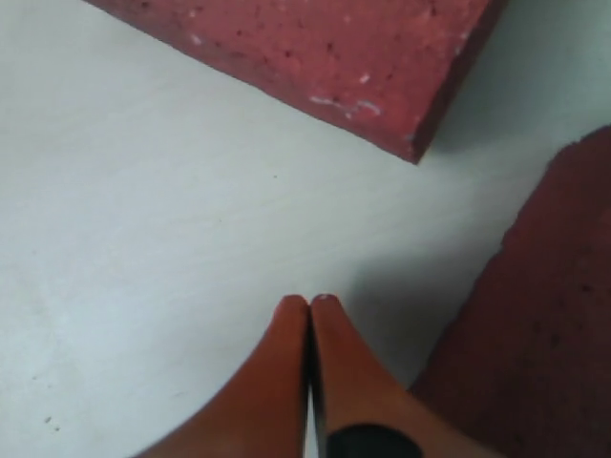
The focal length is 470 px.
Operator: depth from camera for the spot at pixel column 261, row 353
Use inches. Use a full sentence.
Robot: In this image, the depth of the spot at pixel column 261, row 353 is roughly 3.4 inches.
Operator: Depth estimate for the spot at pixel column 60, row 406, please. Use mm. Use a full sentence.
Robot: The distance between the lens and the spot at pixel column 60, row 406 is 145 millimetres.
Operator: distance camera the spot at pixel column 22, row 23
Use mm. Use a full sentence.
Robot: Seen from the camera, the spot at pixel column 22, row 23 lies at a depth of 155 millimetres.
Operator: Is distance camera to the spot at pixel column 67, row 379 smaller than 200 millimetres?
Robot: yes
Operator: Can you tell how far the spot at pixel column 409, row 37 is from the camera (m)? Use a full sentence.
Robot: The distance between the lens and the spot at pixel column 409, row 37 is 0.091 metres.
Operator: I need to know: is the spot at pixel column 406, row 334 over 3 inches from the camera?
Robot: yes
